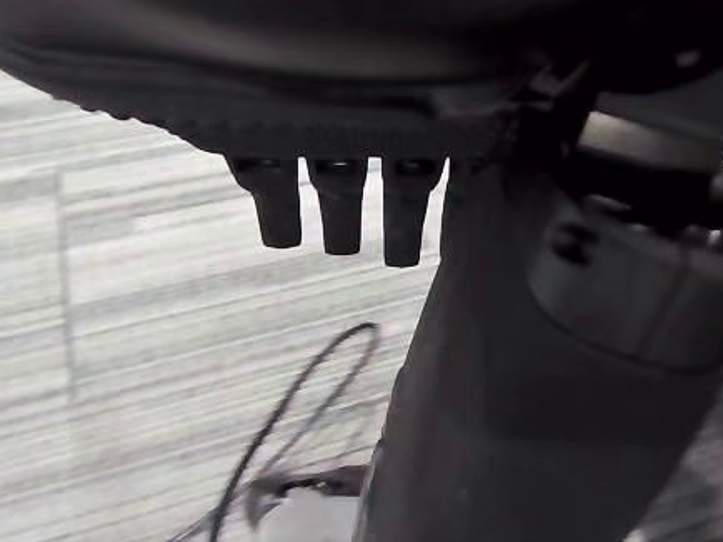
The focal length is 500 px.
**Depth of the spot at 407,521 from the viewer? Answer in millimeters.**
About 116 millimeters

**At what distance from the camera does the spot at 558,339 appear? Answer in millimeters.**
About 74 millimeters

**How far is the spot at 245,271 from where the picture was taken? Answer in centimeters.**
About 67.8 centimeters

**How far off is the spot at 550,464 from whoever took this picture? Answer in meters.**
About 0.088 meters

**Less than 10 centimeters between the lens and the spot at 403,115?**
Yes

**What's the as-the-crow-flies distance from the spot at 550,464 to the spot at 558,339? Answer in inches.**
About 1.1 inches

